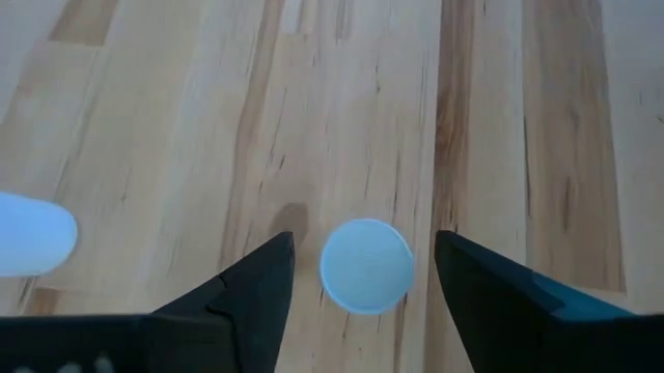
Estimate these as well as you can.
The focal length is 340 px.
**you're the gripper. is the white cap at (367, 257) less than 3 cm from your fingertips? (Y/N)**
Y

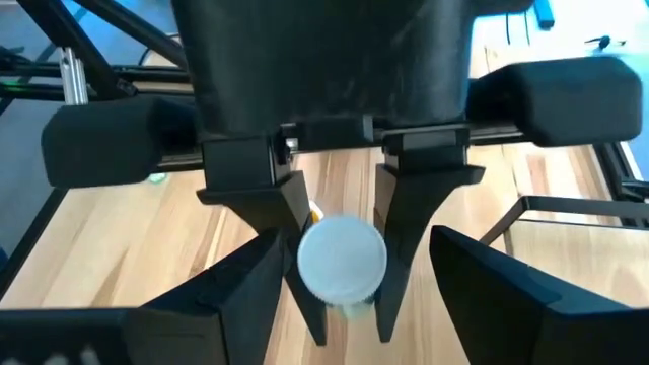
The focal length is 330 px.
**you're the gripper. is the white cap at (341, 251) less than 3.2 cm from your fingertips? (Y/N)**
Y

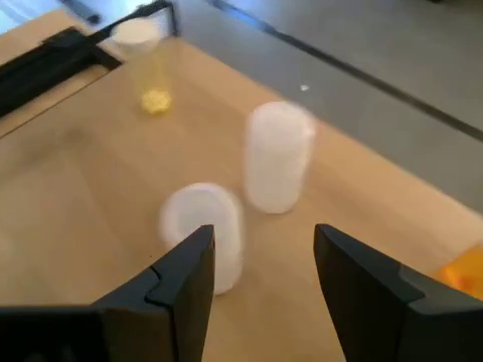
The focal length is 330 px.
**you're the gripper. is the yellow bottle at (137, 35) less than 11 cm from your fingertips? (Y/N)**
N

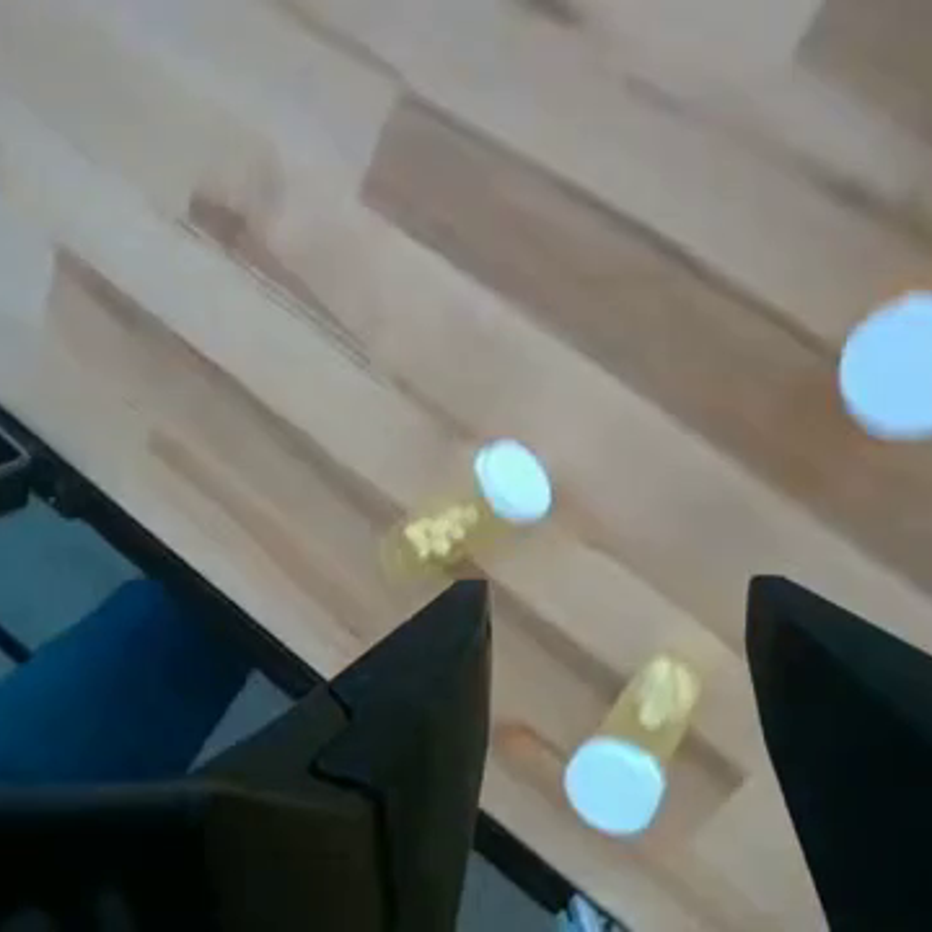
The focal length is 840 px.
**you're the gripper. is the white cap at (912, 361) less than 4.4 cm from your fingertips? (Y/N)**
N

